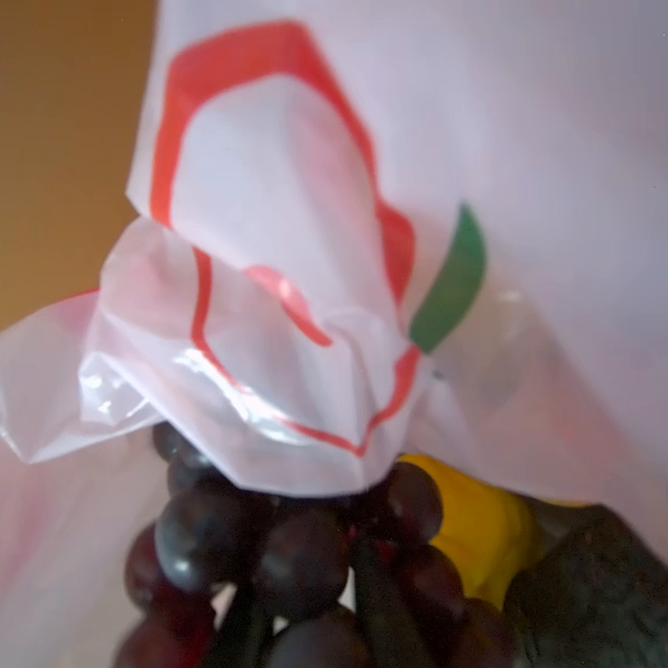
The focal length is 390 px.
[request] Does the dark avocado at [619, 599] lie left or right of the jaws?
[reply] right
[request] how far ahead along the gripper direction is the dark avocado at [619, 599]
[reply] 0.4 inches
